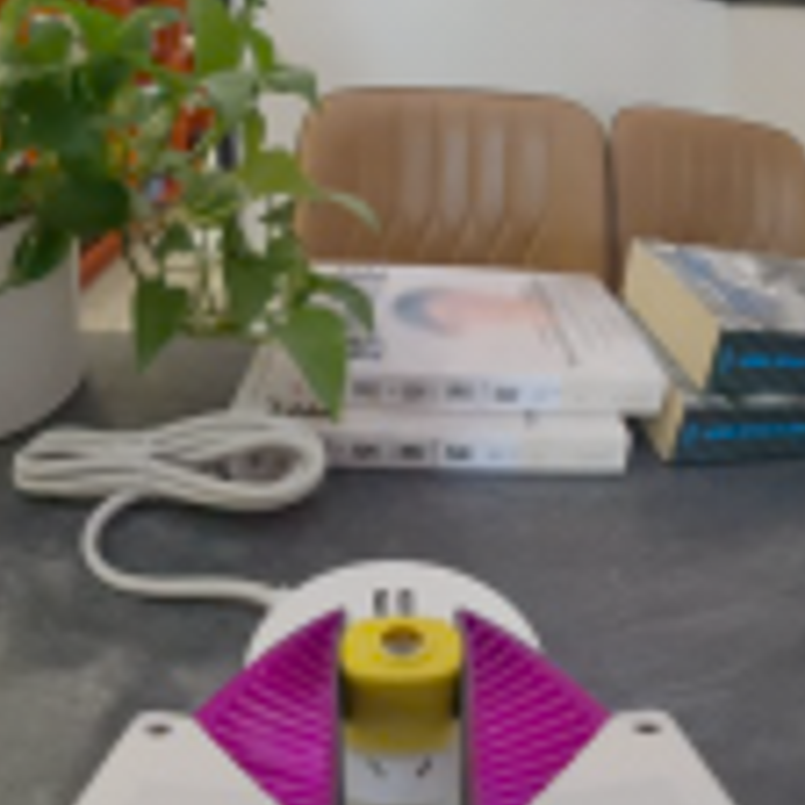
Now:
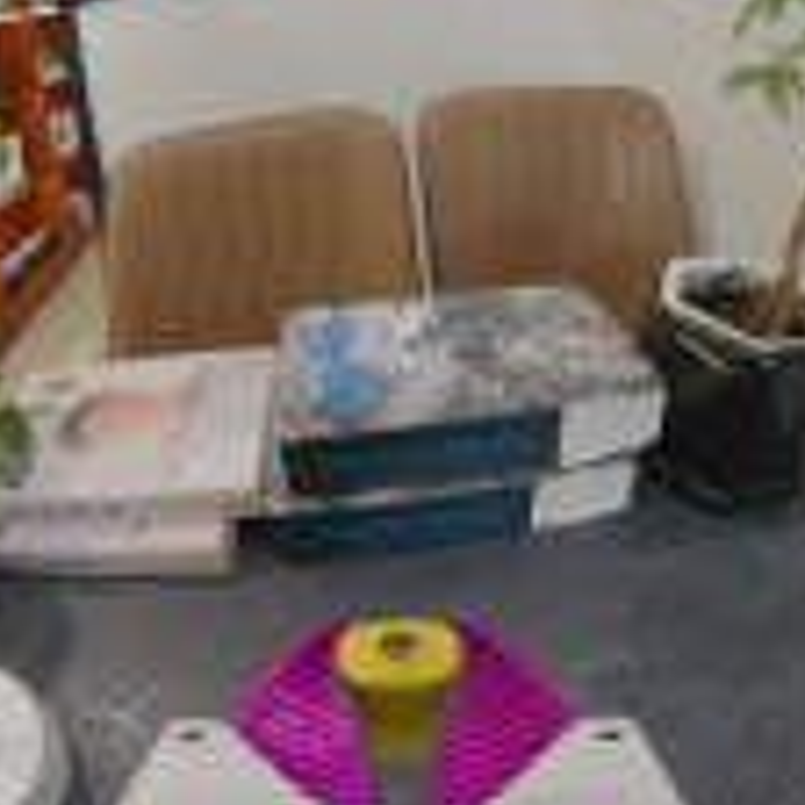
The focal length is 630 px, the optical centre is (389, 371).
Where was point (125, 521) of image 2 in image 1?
[517, 408]
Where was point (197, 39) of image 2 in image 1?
[355, 15]
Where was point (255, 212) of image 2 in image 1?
[460, 176]
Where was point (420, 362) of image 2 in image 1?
[781, 293]
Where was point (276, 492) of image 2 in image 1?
[690, 385]
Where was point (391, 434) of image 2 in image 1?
[795, 339]
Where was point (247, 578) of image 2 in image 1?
[640, 478]
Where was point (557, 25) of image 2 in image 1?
[692, 65]
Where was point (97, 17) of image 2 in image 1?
out of view
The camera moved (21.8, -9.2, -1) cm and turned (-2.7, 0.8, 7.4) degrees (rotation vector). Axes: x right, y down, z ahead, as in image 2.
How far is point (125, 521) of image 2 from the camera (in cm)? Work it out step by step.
In image 1: (517, 408)
Lens distortion: too large to triangulate
Estimated depth ≈ 33.8 cm
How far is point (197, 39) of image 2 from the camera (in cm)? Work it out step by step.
In image 1: (355, 15)
Lens distortion: too large to triangulate
Estimated depth ≈ 115.9 cm
